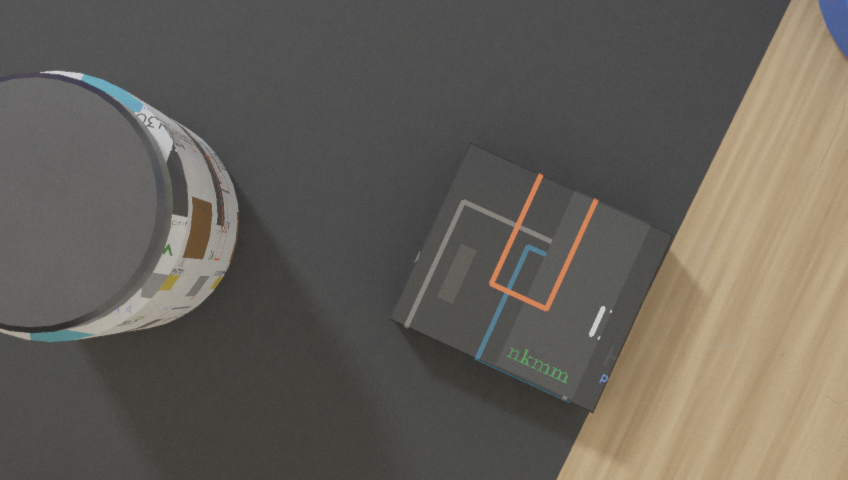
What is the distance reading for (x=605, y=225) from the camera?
1.517ft

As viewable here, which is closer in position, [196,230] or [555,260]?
[196,230]

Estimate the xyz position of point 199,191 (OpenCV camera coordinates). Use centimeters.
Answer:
(-7.6, -1.7, 40.9)

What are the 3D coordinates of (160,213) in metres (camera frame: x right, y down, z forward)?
(-0.081, -0.008, 0.370)

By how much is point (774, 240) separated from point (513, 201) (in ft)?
0.370

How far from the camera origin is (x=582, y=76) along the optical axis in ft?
1.618

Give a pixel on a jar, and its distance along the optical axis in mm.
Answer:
(104, 211), 369 mm

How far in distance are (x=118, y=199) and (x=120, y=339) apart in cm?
13.7

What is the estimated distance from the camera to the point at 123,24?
49.6cm

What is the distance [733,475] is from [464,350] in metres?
0.125

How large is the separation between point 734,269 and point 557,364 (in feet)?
0.290

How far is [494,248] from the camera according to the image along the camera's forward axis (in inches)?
18.21

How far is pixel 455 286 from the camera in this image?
462 mm

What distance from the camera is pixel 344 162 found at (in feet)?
1.617

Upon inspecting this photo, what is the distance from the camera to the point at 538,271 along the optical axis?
0.462 m

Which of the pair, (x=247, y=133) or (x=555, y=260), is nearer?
(x=555, y=260)

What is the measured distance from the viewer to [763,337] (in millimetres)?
489

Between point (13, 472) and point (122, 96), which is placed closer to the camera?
point (122, 96)
